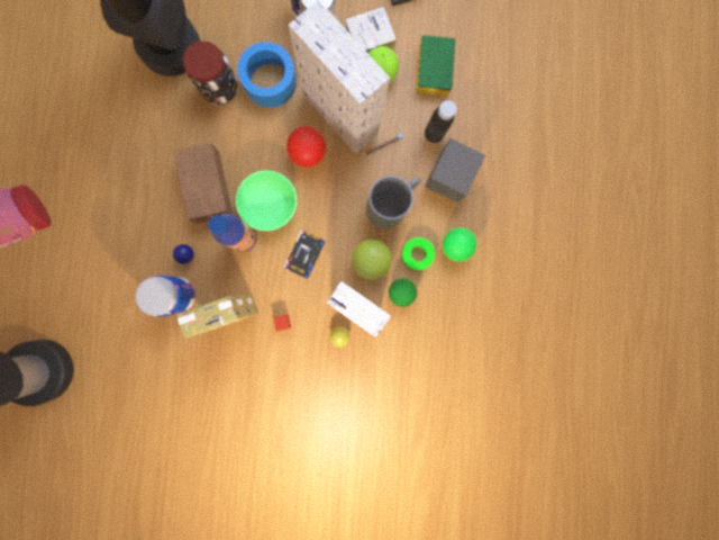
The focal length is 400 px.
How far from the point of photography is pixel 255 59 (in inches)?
31.53

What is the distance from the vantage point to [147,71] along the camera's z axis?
32.39 inches

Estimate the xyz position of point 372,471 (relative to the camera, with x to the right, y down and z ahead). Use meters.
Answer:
(0.026, 0.400, 0.799)

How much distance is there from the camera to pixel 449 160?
77.0 cm

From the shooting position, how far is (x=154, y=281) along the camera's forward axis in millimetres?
707

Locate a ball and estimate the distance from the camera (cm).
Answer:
(339, 336), 77.1 cm

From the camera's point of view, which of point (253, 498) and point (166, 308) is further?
point (253, 498)

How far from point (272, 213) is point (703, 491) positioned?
1045mm

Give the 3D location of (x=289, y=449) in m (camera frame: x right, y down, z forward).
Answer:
(-0.139, 0.354, 0.795)

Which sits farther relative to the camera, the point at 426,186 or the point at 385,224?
the point at 426,186

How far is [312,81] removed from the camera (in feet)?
2.340

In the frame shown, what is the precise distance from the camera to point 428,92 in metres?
0.834

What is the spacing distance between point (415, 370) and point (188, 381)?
0.451 m

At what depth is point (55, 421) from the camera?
781 millimetres

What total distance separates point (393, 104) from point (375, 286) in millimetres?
381

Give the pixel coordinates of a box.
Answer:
(455, 170)

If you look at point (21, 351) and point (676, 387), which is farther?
point (676, 387)

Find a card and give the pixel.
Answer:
(305,254)

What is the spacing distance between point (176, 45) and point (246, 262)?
42.4cm

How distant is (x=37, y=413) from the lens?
2.561 ft
